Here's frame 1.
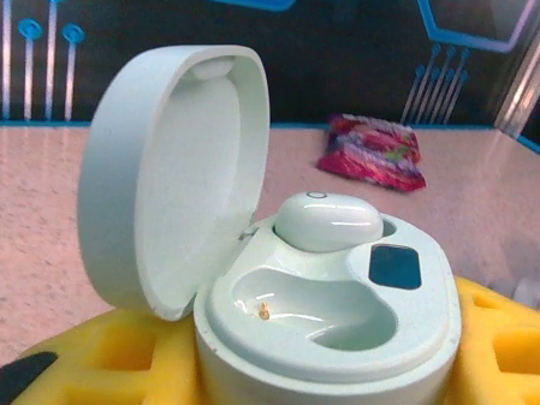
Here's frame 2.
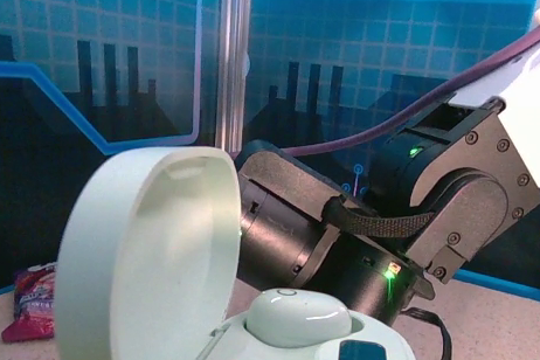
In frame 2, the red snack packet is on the left.
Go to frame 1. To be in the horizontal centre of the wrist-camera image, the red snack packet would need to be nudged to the left.
